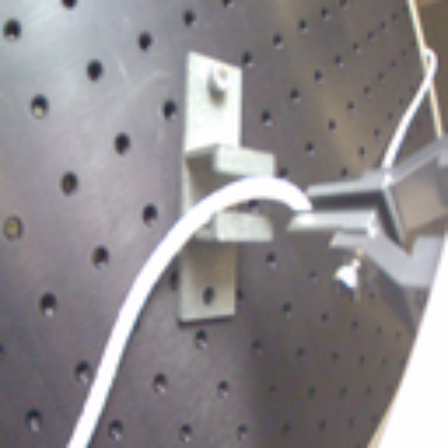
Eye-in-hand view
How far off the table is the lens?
The camera is 13.8 cm above the table.
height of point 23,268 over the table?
Point 23,268 is 0.0 cm above the table.
